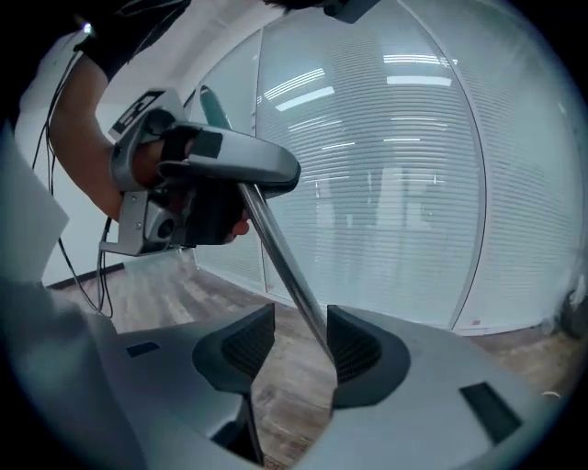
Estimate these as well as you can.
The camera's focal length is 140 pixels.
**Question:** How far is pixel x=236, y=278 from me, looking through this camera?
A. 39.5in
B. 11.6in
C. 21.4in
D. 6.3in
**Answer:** A

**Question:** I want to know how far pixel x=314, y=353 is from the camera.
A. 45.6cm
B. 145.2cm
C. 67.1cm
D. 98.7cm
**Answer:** A

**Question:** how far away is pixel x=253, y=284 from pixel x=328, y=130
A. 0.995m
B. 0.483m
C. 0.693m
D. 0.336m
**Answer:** A

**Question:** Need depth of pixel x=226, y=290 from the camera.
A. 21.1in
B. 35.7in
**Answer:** B

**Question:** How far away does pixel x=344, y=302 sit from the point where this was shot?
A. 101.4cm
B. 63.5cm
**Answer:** B

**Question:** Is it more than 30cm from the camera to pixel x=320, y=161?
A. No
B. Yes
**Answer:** B

